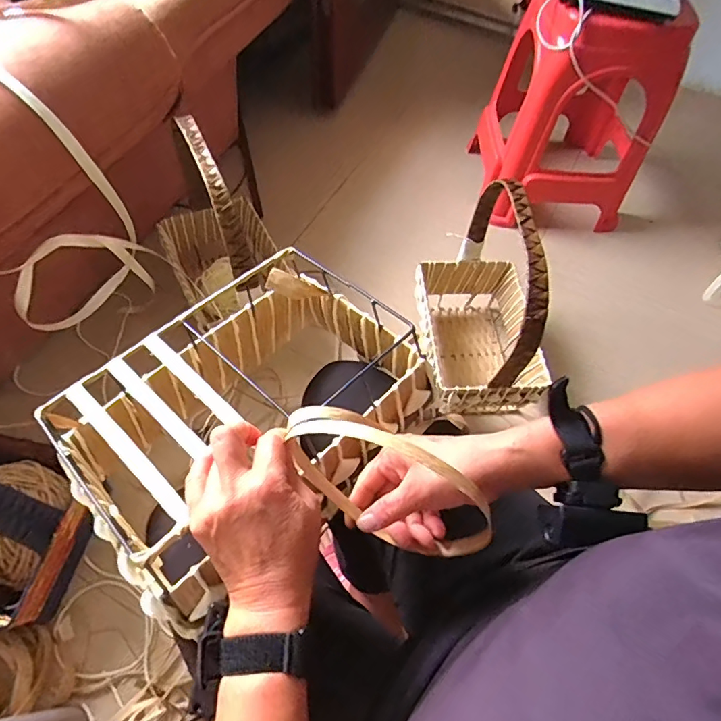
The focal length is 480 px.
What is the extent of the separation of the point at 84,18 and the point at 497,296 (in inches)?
39.80

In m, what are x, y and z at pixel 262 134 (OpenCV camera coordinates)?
(-0.363, -0.842, 1.785)

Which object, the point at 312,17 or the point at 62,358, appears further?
the point at 312,17

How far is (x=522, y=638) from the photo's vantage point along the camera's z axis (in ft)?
0.892

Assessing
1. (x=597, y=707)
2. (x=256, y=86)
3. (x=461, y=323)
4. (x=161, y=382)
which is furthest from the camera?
(x=256, y=86)

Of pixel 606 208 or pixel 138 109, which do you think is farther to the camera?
pixel 606 208

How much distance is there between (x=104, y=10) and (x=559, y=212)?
1258 millimetres

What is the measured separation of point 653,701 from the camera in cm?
21.6

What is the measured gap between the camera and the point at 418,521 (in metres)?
0.411

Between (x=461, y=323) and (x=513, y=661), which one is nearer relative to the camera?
(x=513, y=661)

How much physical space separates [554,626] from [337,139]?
1783mm

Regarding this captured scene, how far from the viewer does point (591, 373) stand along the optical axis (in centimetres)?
128.6

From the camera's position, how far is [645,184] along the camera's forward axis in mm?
1459

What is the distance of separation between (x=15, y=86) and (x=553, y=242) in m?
1.375

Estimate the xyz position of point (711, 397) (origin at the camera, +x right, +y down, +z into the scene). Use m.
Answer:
(0.256, 0.027, 0.350)

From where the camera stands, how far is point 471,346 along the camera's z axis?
119.7 cm

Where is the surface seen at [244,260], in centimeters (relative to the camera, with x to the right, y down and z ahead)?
(-21.2, -18.2, 87.5)

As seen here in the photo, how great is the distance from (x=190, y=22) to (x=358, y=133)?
768mm

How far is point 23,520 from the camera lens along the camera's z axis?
70.6 centimetres

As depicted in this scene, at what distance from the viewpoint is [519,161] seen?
1.350 metres

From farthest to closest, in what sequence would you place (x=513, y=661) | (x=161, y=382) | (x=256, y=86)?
1. (x=256, y=86)
2. (x=161, y=382)
3. (x=513, y=661)

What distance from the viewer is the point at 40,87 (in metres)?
0.779

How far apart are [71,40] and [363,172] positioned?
44.71 inches
